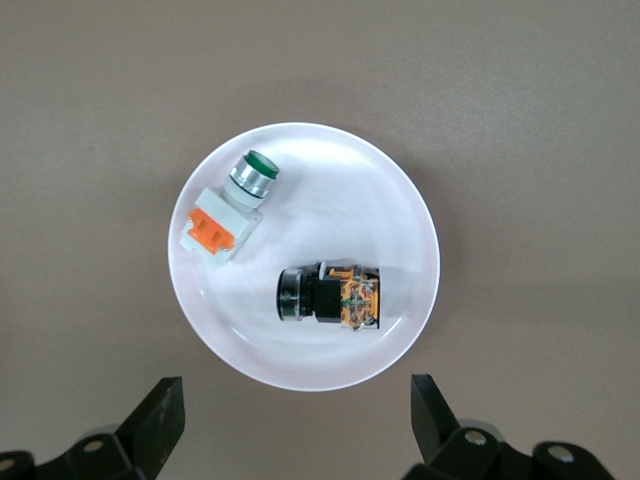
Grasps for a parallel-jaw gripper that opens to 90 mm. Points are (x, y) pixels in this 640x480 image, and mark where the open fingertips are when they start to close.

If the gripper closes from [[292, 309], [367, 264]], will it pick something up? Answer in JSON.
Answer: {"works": false, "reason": "finger_hits_object"}

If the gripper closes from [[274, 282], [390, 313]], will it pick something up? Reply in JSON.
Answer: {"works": true}

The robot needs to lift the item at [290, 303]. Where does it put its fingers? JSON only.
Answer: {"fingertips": [[329, 328], [338, 247]]}

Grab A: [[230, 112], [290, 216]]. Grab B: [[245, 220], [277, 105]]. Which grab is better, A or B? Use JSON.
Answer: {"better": "A", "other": "finger_hits_object"}

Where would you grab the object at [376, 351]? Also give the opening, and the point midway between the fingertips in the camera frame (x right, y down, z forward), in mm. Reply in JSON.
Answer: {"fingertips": [[186, 166], [268, 236]], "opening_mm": 75, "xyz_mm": [-65, -28, 268]}

